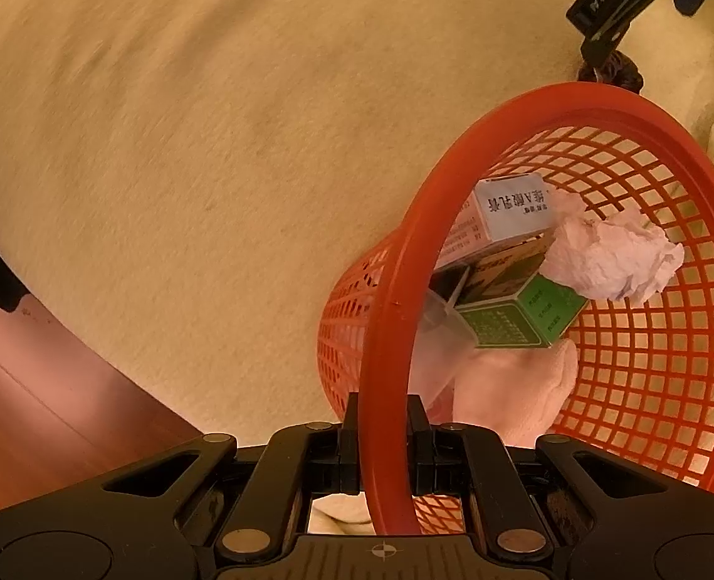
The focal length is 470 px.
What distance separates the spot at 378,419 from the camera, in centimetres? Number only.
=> 9.5
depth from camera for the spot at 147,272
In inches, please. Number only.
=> 10.3
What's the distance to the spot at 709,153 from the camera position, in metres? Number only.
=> 0.315
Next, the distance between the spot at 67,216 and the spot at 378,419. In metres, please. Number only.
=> 0.247
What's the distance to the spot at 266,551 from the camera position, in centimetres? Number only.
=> 5.3
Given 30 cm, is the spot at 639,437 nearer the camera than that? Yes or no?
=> Yes
